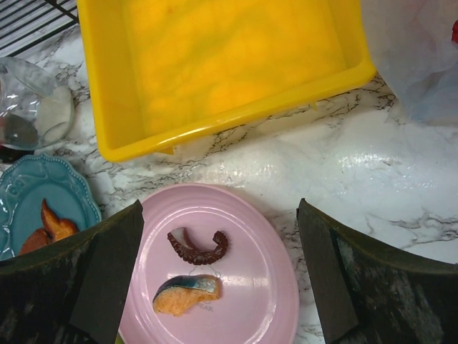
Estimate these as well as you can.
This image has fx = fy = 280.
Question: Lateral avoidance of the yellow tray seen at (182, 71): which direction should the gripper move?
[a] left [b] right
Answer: [b] right

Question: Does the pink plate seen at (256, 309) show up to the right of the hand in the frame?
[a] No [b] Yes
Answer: [b] Yes

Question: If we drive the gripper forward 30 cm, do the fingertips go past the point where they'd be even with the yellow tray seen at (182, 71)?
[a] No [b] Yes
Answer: [b] Yes

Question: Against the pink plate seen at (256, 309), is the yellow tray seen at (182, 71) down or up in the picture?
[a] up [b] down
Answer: [a] up

